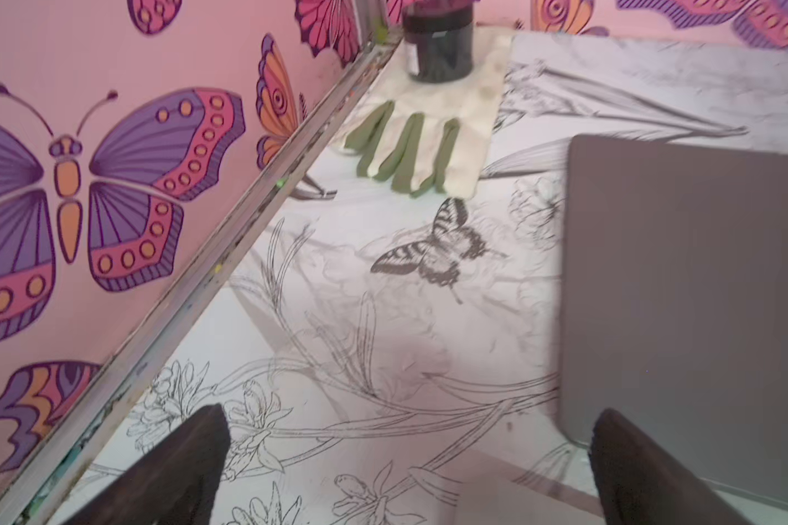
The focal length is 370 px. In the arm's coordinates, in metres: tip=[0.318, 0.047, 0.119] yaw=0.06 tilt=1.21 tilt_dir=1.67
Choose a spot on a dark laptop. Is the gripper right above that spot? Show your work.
Dark laptop: at (757, 323)
Where the gripper would land: (432, 496)
Gap right in the picture ≈ 0.172 m
Gap up in the picture ≈ 0.065 m
Picture right, in the arm's axes = (cos(yaw), sin(yaw)) = (cos(0.06), sin(0.06)) = (0.998, 0.060)
Picture up, in the arm's axes = (-sin(yaw), cos(yaw)) = (-0.060, 0.998)
Move = gap right × picture right + gap up × picture up = 0.172 × (0.998, 0.060) + 0.065 × (-0.060, 0.998) = (0.168, 0.075) m
Target = tip + move = (0.318, 0.047) + (0.168, 0.075) = (0.486, 0.122) m
Length of the move = √(0.168² + 0.075²) = 0.184 m
Lined up (within 0.02 m)? 0.184 ≥ 0.02, so no
